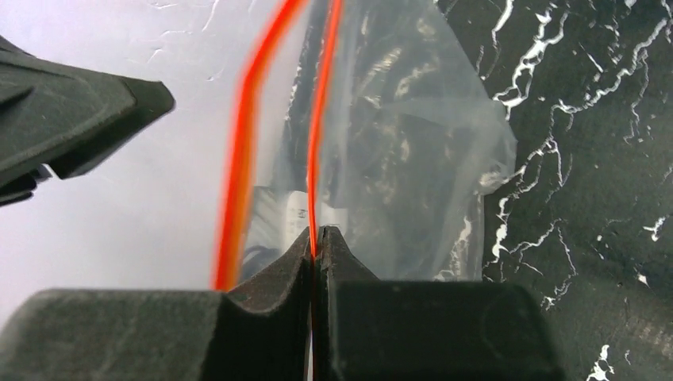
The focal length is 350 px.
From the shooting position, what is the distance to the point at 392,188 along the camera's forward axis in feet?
1.313

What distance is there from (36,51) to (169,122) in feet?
0.545

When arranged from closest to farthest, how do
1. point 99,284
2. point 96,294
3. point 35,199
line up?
point 96,294 < point 35,199 < point 99,284

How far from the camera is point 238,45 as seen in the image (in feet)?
1.786

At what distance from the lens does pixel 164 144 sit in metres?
0.529

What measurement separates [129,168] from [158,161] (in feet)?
0.133

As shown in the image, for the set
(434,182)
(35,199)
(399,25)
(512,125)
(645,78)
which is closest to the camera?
(645,78)

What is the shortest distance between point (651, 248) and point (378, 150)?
266mm

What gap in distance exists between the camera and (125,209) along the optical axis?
526 mm

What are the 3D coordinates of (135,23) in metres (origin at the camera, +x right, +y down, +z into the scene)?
(-0.270, -0.228, 0.455)

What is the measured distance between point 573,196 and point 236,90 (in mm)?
493

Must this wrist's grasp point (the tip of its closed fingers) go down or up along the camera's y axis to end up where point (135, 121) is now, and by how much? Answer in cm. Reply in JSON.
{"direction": "up", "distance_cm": 5.6}

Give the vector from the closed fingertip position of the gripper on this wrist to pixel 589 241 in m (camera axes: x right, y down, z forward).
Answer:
(0.194, 0.018, 0.102)

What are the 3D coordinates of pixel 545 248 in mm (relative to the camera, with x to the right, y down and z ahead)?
(167, 43, 273)

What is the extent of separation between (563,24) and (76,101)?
0.335 m

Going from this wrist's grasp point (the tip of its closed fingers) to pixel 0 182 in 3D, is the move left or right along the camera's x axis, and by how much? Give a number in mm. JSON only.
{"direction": "left", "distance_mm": 116}

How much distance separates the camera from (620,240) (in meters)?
0.238

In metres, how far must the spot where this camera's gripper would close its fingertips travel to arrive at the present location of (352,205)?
0.299

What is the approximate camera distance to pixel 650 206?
0.227 m

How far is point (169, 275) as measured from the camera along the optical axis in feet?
1.990

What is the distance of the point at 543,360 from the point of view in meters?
0.030

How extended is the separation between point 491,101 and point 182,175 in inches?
18.48

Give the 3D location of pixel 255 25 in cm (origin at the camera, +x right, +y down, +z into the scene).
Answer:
(-13.0, -27.0, 54.9)

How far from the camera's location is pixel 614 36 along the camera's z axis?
25.0 cm

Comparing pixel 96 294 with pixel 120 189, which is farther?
pixel 120 189

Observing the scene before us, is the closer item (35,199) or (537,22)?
(537,22)

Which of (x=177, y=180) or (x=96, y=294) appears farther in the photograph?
(x=177, y=180)
